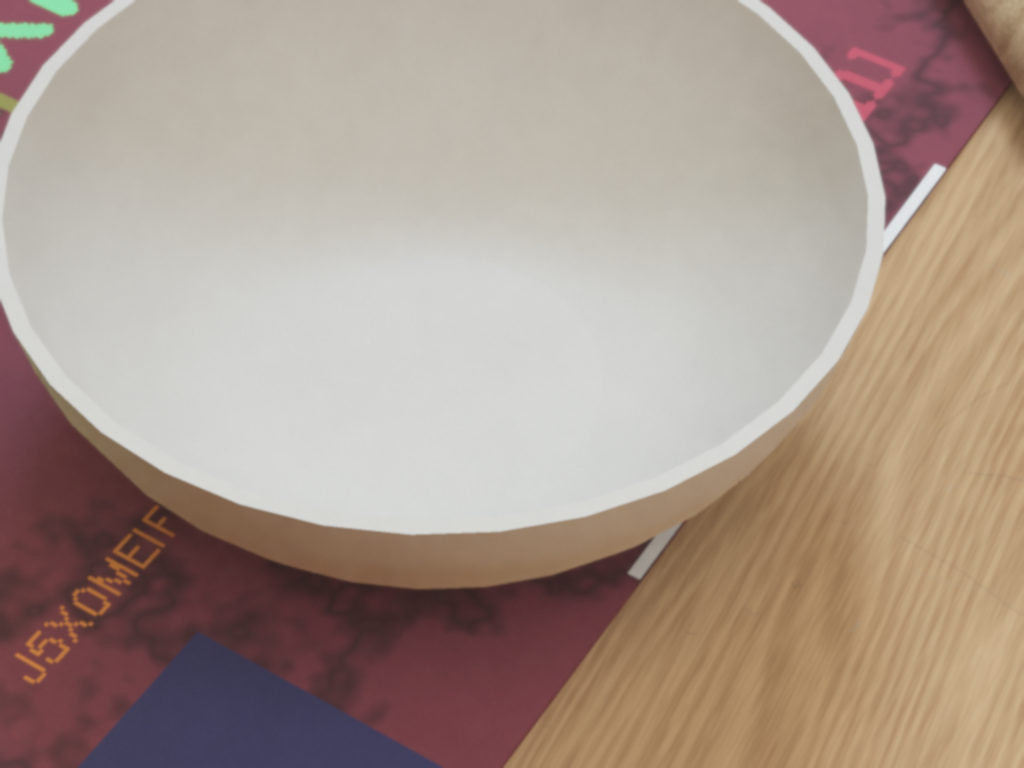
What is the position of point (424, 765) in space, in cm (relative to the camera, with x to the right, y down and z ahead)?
(-1.5, 6.6, 41.9)

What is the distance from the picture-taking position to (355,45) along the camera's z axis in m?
0.498

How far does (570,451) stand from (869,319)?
2.94 inches

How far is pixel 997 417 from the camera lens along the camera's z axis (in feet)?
1.565

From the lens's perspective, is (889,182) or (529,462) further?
(889,182)

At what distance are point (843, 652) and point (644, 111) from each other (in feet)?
0.400

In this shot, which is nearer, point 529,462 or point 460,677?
point 460,677

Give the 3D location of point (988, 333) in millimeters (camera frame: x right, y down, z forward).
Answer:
(97, -10, 492)

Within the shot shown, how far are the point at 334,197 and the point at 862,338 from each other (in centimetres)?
11.2

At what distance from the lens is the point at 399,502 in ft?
1.485

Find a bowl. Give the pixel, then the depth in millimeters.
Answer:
(437, 267), 494 millimeters

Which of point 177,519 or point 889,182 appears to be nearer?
point 177,519

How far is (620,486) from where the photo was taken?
45.1cm

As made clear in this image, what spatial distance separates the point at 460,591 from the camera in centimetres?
44.4

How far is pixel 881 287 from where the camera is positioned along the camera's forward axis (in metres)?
0.500

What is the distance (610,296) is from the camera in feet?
1.598

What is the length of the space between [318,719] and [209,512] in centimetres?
5.1

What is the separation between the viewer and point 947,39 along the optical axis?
55.0cm
